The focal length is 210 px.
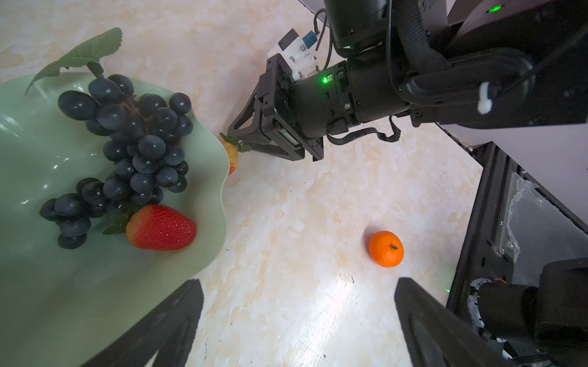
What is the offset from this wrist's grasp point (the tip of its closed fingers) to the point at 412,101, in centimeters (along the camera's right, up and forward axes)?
(7.5, 9.5, 3.9)

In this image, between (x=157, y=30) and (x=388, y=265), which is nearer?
(x=388, y=265)

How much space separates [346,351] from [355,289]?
2.40 inches

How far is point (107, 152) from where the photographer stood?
18.2cm

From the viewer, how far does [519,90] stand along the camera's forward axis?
0.10 metres

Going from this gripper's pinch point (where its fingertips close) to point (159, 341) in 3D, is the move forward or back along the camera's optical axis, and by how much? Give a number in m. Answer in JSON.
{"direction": "back", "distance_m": 0.024}

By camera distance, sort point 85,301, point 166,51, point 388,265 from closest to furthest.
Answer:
point 85,301, point 388,265, point 166,51

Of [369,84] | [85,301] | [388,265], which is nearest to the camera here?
[369,84]

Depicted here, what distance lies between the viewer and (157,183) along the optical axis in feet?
0.61

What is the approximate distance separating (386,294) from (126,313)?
27.6 centimetres

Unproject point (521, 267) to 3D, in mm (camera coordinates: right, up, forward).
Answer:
(368, -144, 338)

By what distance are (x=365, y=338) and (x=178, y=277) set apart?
0.22 meters

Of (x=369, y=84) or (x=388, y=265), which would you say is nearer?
(x=369, y=84)

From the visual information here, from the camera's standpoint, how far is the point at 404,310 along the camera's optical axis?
0.09 metres

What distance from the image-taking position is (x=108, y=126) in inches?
5.91

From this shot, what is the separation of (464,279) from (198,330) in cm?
35.5

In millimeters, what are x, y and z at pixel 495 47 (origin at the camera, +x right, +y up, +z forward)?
(100, 60, 103)

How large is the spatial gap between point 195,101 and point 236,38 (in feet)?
0.45

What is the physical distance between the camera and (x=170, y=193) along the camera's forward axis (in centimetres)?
23.2

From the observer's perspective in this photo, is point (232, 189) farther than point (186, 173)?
Yes

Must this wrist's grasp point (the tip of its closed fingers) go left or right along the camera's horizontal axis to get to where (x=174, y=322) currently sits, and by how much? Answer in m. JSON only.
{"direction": "left", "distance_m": 0.046}

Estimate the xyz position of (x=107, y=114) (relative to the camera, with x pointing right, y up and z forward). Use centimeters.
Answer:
(-13.6, 4.0, 14.7)

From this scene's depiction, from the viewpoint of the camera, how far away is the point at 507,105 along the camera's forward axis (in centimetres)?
10.3

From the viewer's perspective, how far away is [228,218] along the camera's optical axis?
24.3 centimetres

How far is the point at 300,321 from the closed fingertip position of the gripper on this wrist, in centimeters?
17.0

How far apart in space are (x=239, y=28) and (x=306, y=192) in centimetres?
28.7

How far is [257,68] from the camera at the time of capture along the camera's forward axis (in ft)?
1.09
